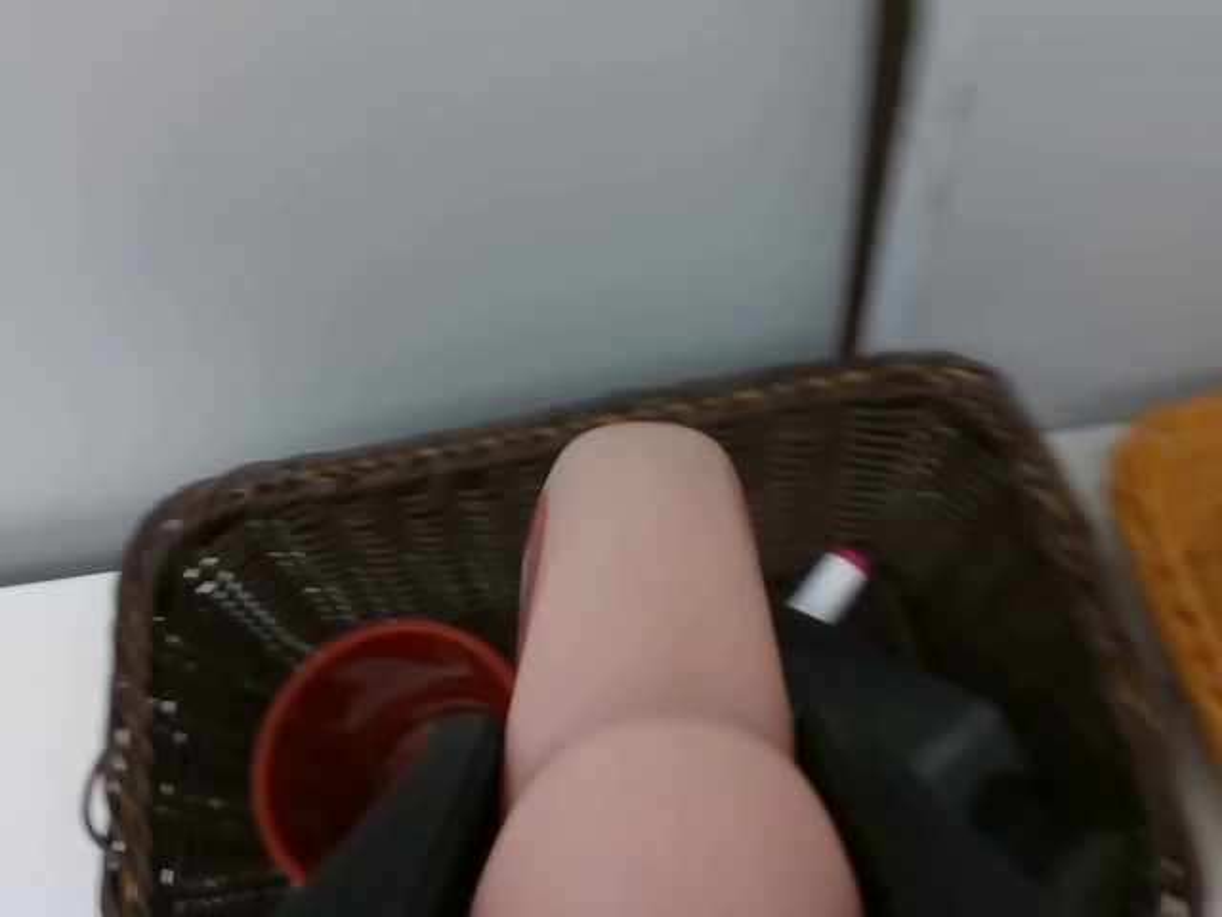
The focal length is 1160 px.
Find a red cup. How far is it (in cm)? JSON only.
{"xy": [373, 734], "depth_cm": 40.7}
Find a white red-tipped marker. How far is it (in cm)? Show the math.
Position in the image: (831, 583)
Endpoints: (811, 569), (852, 602)
Size in the image = √((852 - 811)² + (602 - 569)²) = 53 px
Real size ≈ 2.0 cm
Distance = focal length · real size / size in the image = 1160 · 2.0 / 53 = 43.8 cm
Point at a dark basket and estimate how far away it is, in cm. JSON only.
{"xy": [174, 575], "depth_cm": 39.6}
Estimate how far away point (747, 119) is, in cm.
34.5
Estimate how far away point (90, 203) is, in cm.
33.9
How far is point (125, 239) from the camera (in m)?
0.356
